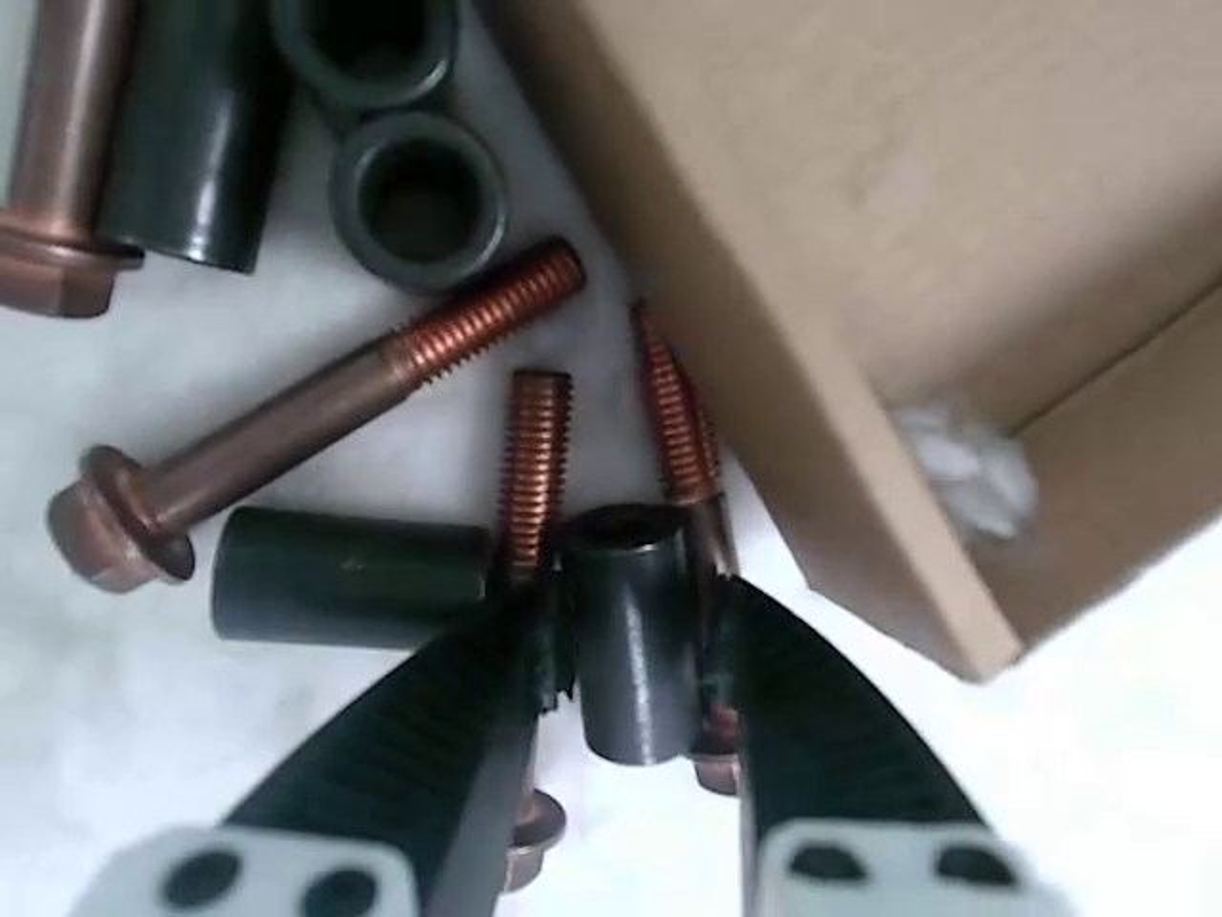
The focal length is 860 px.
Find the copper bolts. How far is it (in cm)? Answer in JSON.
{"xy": [308, 430], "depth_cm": 10.5}
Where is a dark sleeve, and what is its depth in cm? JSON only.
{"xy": [634, 669], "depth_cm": 11.4}
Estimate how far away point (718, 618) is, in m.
0.114
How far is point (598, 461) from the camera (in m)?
0.125
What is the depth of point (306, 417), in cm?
10.5
